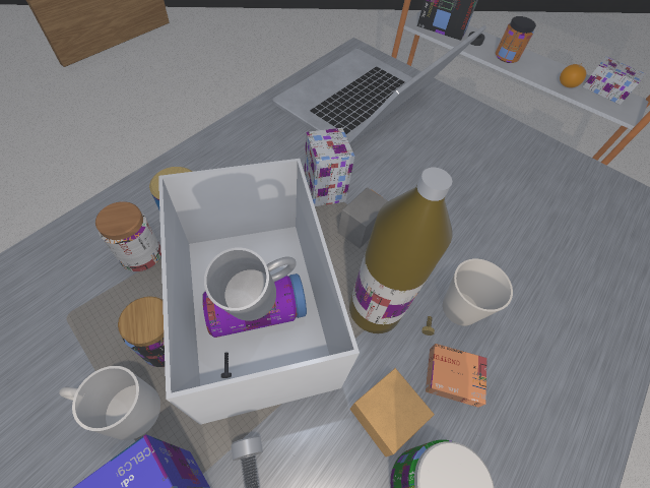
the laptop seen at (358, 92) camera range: 92.3 cm
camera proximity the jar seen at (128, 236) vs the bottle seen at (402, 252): the bottle
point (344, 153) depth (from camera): 64.3 cm
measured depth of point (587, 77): 117.7 cm
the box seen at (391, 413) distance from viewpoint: 49.2 cm
